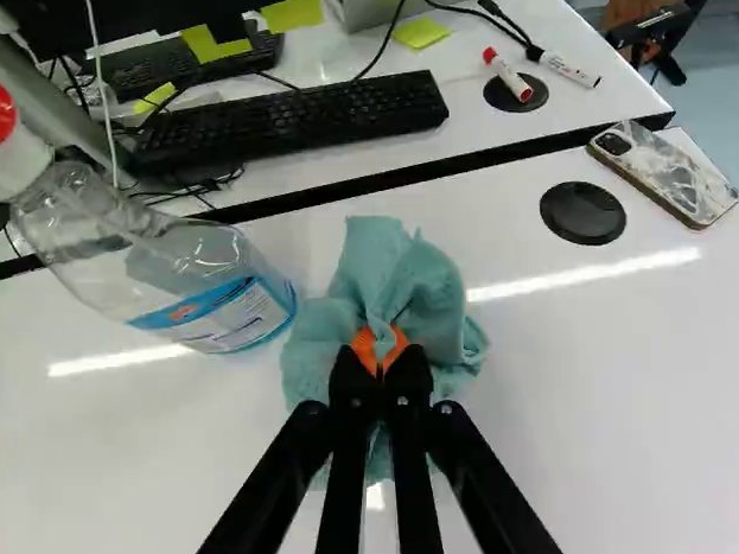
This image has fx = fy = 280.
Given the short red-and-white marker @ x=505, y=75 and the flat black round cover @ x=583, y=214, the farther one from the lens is the short red-and-white marker.
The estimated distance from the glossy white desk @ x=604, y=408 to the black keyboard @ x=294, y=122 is 0.476 m.
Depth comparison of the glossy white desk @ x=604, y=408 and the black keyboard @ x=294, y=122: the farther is the black keyboard.
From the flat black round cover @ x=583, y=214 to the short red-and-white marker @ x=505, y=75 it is 0.242 m.
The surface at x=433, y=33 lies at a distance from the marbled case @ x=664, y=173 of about 0.422 m.
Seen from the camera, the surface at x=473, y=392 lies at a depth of 0.250 m.
